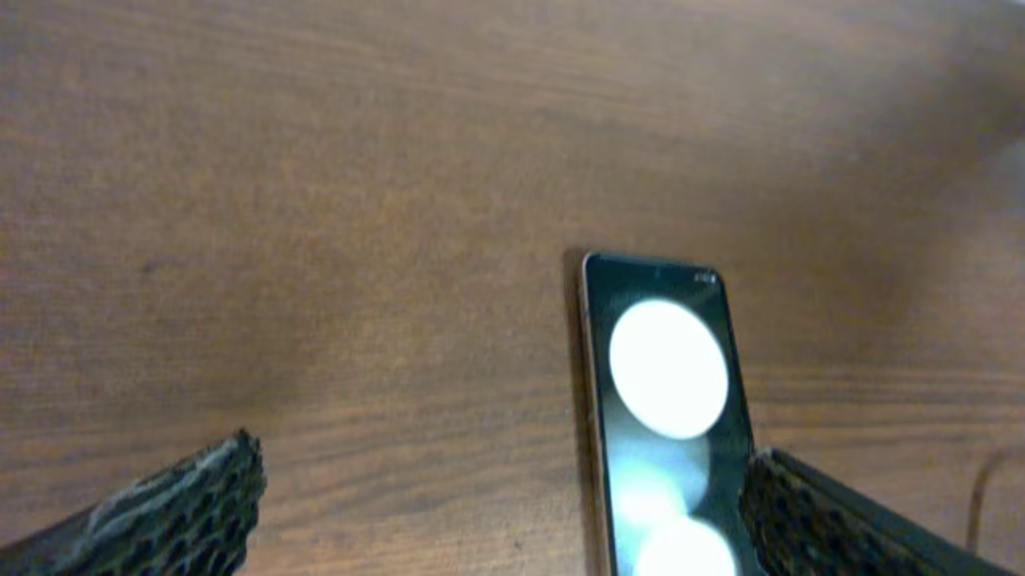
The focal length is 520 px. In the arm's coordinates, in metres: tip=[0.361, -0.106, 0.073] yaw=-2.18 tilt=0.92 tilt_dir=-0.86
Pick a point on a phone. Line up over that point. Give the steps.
Phone: at (670, 424)
Where the gripper would land: (428, 493)
Error right in the image ≈ 0.091 m
Error up in the image ≈ 0.027 m
Image right, in the arm's axes = (cos(yaw), sin(yaw)) = (cos(-2.18), sin(-2.18)) = (-0.572, -0.820)
Image up, in the arm's axes = (-sin(yaw), cos(yaw)) = (0.820, -0.572)
Move = error right × image right + error up × image up = 0.091 × (-0.572, -0.820) + 0.027 × (0.820, -0.572) = (-0.030, -0.090) m
Target = tip + move = (0.361, -0.106) + (-0.030, -0.090) = (0.331, -0.196) m
Length of the move = √((-0.030)² + (-0.090)²) = 0.095 m
Lined up before the move (within 0.02 m)? 0.095 ≥ 0.02, so no
